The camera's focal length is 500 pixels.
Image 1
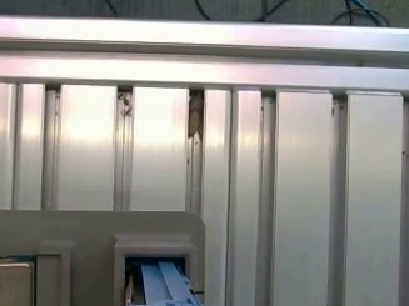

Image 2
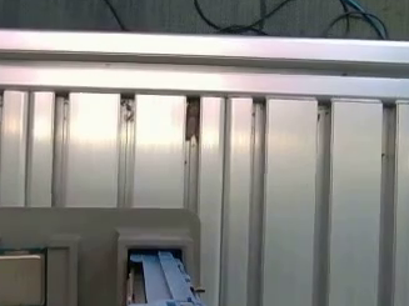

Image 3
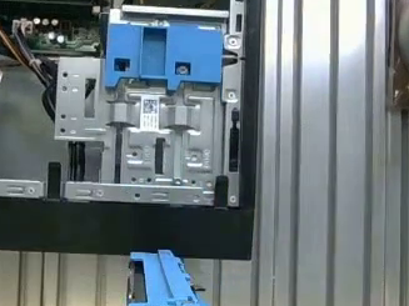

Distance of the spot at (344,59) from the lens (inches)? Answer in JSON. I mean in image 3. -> {"value_in": 22.1}
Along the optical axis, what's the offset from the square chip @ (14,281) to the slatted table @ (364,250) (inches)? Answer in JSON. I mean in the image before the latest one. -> {"value_in": 1.9}
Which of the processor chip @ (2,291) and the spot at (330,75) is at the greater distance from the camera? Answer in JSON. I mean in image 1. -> {"value": "spot at (330,75)"}
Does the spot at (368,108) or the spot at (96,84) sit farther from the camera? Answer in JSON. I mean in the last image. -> {"value": "spot at (368,108)"}
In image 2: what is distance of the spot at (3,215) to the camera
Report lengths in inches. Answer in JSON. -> {"value_in": 10.9}
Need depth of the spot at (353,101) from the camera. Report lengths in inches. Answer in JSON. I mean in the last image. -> {"value_in": 22.0}
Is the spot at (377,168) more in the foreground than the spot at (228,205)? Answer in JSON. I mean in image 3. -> {"value": false}
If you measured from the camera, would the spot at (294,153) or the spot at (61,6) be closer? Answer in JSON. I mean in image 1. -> {"value": "spot at (294,153)"}
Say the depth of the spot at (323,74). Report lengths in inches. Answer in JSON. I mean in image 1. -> {"value_in": 11.4}
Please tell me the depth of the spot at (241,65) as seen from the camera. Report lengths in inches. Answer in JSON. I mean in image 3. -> {"value_in": 14.3}
